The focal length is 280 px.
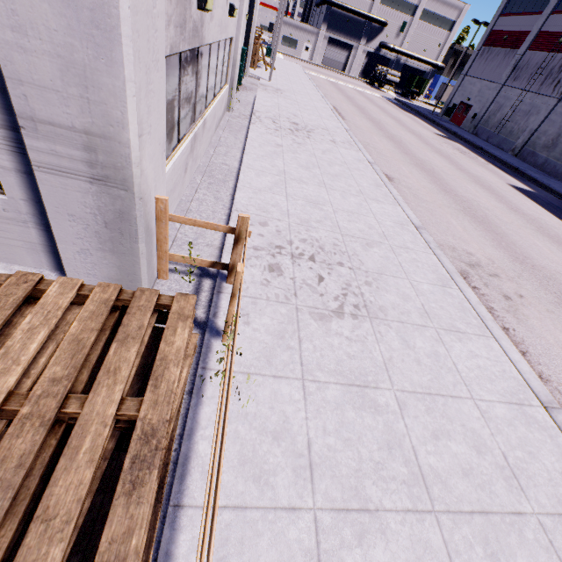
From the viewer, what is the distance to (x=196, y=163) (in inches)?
275

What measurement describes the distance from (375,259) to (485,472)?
153 inches

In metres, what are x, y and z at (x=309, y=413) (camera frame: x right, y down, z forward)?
(0.32, 1.49, 3.16)

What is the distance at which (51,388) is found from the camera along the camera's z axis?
1.65 m

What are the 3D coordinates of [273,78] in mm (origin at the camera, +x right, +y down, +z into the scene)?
(-605, -16410, 22781)

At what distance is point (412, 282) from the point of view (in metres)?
5.74

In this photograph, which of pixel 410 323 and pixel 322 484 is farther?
pixel 410 323

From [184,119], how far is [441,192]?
36.2 feet

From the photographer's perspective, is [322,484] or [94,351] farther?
[322,484]

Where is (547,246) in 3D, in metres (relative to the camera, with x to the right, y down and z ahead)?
(10.05, -1.31, 10.60)

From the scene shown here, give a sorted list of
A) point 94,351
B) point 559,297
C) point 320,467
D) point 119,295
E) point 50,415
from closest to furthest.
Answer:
point 50,415 < point 94,351 < point 119,295 < point 320,467 < point 559,297

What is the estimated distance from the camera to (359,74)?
188ft

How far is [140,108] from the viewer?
8.18 ft

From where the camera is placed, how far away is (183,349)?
6.72 ft

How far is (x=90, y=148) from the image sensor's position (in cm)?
256

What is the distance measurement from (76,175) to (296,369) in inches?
124

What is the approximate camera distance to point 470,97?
114 ft

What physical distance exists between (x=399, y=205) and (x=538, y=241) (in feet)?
21.1

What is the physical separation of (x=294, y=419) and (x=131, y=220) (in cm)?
280

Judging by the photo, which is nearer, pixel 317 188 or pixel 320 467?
pixel 320 467

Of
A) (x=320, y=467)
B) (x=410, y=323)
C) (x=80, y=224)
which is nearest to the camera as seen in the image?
(x=320, y=467)

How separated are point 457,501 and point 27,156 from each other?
5574mm

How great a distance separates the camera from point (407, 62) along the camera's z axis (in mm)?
55938
